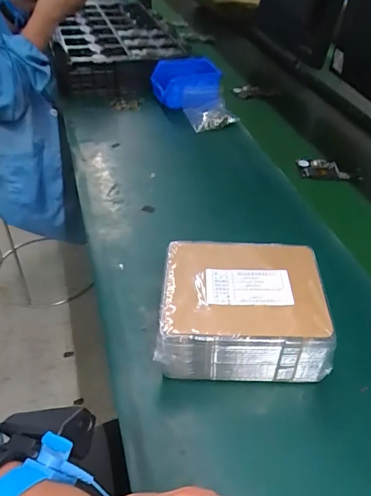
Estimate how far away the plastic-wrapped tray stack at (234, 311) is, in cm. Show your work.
Opposite edges: (158, 323), (333, 323)
Actual size ≈ 19.4 cm
Size in the image = 333 − 158 = 175 px
Focal length ≈ 400 px
Distance from the camera = focal length × actual size / size in the image = 400 × 19.4 / 175 = 44.3 cm
